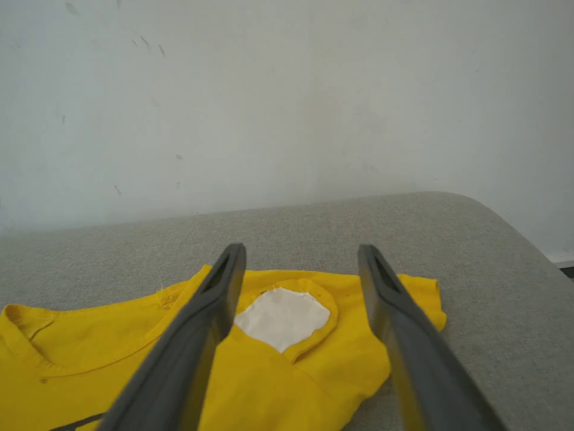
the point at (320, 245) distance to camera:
0.321 meters
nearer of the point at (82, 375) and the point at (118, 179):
the point at (82, 375)
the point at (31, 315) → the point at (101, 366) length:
0.105 meters
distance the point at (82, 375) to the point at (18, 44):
0.442 meters
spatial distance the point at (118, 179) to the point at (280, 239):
0.335 meters
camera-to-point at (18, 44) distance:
0.392 meters
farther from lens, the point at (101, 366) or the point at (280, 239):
the point at (280, 239)
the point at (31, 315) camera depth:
0.264 meters
